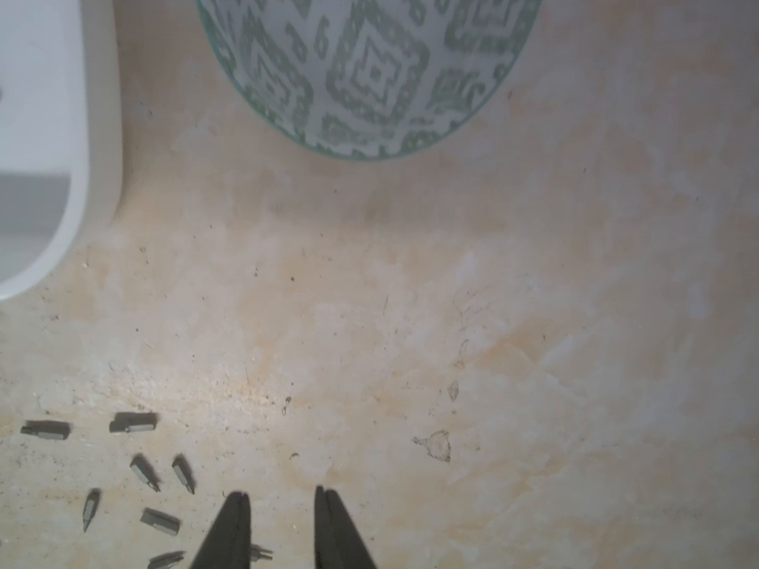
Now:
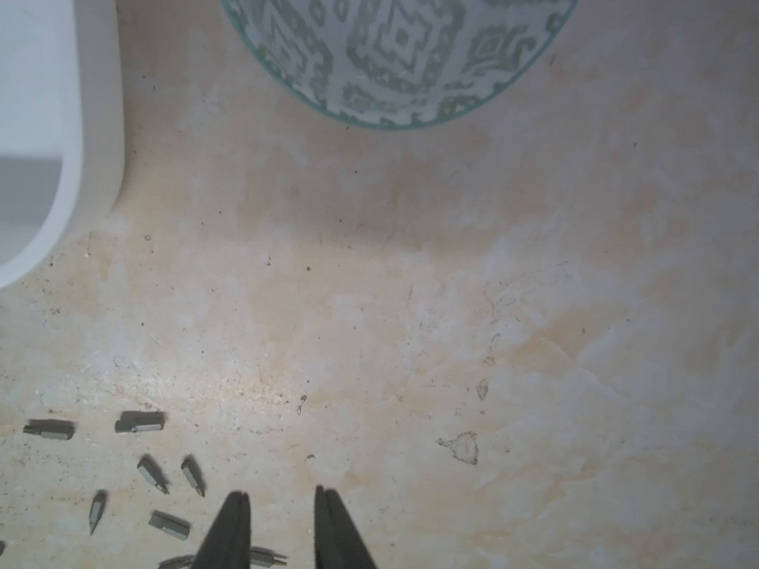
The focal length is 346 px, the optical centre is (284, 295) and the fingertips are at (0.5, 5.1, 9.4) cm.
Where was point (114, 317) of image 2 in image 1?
[110, 323]
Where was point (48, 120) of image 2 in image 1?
[54, 141]
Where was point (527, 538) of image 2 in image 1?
[497, 531]
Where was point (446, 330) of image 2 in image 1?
[419, 336]
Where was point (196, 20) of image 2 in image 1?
[189, 52]
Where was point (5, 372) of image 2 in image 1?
[4, 375]
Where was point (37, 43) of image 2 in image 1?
[43, 71]
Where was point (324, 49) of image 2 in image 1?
[305, 83]
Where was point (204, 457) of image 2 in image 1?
[194, 456]
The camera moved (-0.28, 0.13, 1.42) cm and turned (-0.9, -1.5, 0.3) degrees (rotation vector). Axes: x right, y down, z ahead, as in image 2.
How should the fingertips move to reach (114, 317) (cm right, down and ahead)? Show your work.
Same point in image 1: (110, 323)
Lens distortion: small
With the camera's turn undone = (110, 323) rotated by (0.9, 1.5, -0.3) degrees = (122, 318)
Parallax in x = 122 - 114 = 8 px, too small to triangulate
Depth ≈ 17.8 cm
Right of the camera = (x - centre x) × depth / focal length = (114 - 284) × 17.8 / 346 = -8.7 cm
Down from the camera = (y - centre y) × depth / focal length = (317 - 295) × 17.8 / 346 = 1.1 cm
Offset = (right, down, depth) - fingertips = (-8.7, 1.1, 17.8) - (0.5, 5.1, 9.4) = (-9.2, -4.0, 8.4) cm
Between the fingers? no
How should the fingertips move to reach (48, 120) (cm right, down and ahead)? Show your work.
Same point in image 1: (54, 141)
Lens distortion: small
With the camera's turn undone = (54, 141) rotated by (0.9, 1.5, -0.3) degrees = (64, 138)
Parallax in y = 138 - 120 = 18 px
Pixels from centre = 138 - 295 = -157 px
Depth = (focal length × move down - pixels from centre × move ahead) / parallax = (346 × 0.13 - (-157) × 1.42) / 18 = (44.98 - (-222.94)) / 18 = 267.92 / 18 = 14.9 cm
Right of the camera ≈ -10.2 cm
Down from the camera ≈ -7.0 cm
Offset = (right, down, depth) - fingertips = (-10.2, -7.0, 14.9) - (0.5, 5.1, 9.4) = (-10.7, -12.1, 5.5) cm
Between the fingers? no
